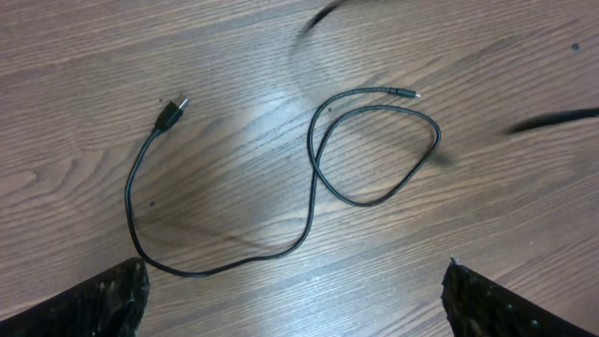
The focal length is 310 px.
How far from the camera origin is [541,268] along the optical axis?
15.79 inches

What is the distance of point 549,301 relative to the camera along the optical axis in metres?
0.41

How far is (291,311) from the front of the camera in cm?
35.0

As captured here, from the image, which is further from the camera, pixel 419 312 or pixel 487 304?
pixel 419 312

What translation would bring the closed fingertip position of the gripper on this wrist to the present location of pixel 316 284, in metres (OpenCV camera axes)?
(0.020, 0.099, 0.256)

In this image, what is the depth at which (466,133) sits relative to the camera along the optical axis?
0.36 metres

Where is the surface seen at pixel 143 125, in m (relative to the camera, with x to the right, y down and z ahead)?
(-0.158, -0.043, 0.304)

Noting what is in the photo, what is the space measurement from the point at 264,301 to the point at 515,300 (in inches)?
12.32

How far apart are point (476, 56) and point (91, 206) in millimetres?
454

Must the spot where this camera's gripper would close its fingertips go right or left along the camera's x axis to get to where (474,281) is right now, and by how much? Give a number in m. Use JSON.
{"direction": "right", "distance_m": 0.047}

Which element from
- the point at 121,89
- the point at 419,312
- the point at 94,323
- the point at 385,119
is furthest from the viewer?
the point at 419,312

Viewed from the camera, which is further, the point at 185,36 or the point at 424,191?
the point at 424,191

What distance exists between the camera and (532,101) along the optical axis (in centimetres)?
37.3

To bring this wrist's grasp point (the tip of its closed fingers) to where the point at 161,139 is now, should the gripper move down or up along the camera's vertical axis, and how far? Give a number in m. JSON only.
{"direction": "up", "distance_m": 0.063}

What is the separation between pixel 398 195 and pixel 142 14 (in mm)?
330

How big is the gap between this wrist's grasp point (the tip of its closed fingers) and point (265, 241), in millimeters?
249

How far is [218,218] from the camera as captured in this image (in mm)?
326

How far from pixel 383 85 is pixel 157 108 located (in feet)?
0.79

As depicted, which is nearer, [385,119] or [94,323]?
[94,323]

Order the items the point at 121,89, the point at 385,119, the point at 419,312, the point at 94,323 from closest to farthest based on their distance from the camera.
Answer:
the point at 94,323 < the point at 121,89 < the point at 385,119 < the point at 419,312

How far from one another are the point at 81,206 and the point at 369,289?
0.33 meters

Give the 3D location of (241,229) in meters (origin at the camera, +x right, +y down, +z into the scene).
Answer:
(-0.065, 0.066, 0.331)

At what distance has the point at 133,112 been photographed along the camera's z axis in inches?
11.87

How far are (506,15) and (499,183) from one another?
0.20 meters

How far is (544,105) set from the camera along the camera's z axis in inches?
14.80

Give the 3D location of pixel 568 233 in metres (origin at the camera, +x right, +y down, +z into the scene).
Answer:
(0.358, 0.086, 0.402)

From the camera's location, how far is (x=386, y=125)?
0.34 meters
